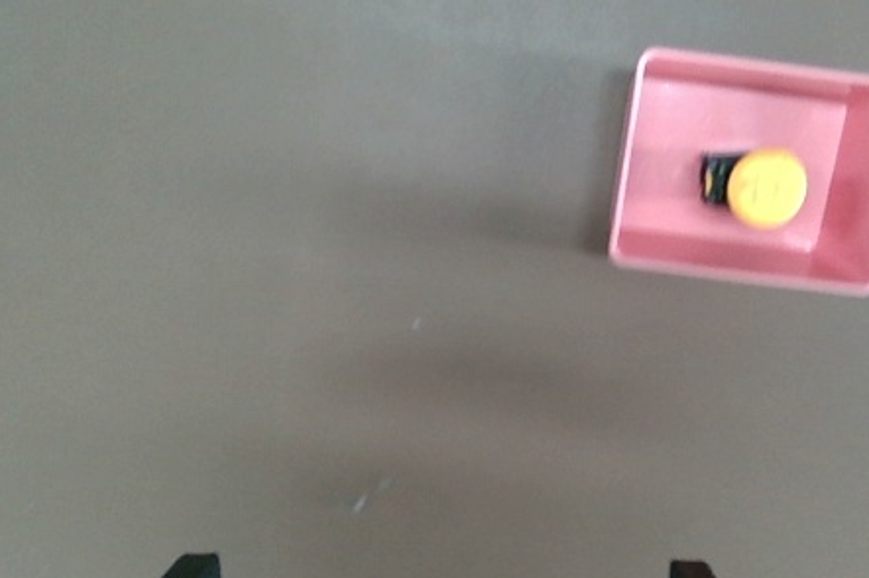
Out of the pink bin at (848,122) and the yellow button, the wider one in real life is the pink bin.
From the yellow button at (769,179), the spot where the pink bin at (848,122) is lies, in the camera's frame, 0.070 meters to the right, 0.044 meters up and 0.066 meters forward.
